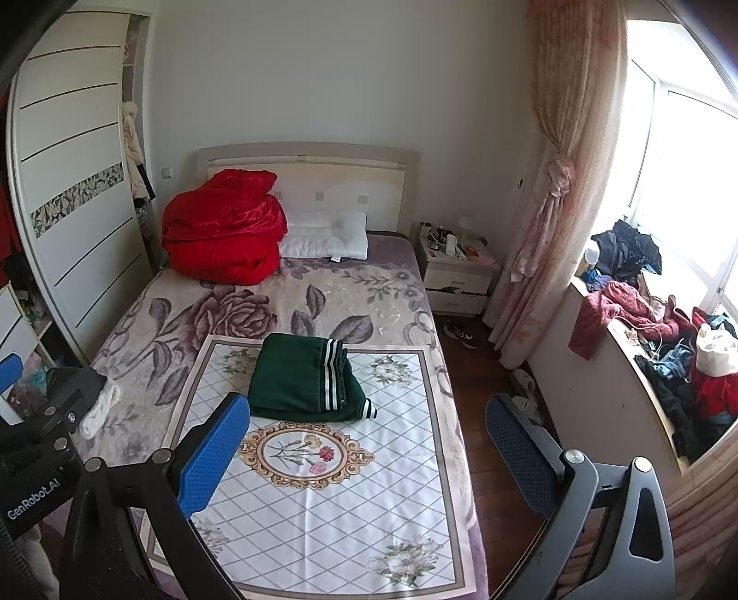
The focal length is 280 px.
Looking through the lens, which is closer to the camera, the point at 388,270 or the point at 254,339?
the point at 254,339

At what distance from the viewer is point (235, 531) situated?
0.567 metres

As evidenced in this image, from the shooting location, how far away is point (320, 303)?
139.9 cm

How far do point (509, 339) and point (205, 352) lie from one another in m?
1.850

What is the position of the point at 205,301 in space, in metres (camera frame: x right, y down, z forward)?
(-0.840, -0.054, 1.270)

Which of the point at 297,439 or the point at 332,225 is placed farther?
the point at 332,225

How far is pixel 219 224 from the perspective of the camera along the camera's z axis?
4.182 ft

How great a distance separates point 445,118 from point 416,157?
35.2cm

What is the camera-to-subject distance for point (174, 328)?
1.106 metres

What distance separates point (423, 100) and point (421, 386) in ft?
5.561

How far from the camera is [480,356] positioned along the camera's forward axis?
2.104 metres

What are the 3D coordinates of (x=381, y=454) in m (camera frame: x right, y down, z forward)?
(0.037, 0.473, 0.863)

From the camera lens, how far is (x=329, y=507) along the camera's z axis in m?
0.694

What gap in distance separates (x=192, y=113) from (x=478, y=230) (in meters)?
2.334

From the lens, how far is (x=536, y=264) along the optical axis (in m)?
1.472

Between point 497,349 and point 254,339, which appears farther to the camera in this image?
point 497,349

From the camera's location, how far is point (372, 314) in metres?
1.417
